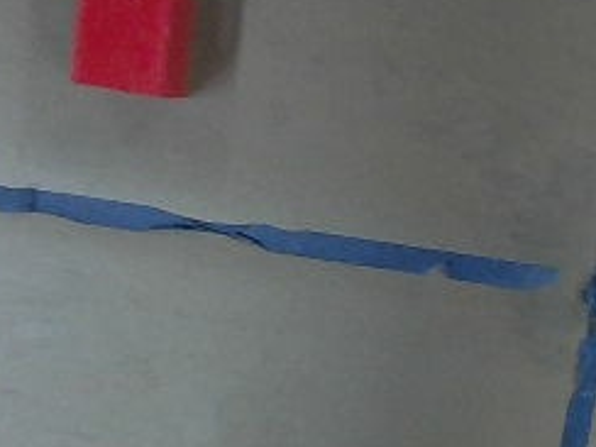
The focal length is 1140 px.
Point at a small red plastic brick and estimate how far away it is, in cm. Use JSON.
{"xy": [135, 8], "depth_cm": 37.3}
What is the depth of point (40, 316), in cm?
42.6
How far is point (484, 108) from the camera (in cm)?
40.6
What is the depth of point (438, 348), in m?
0.423
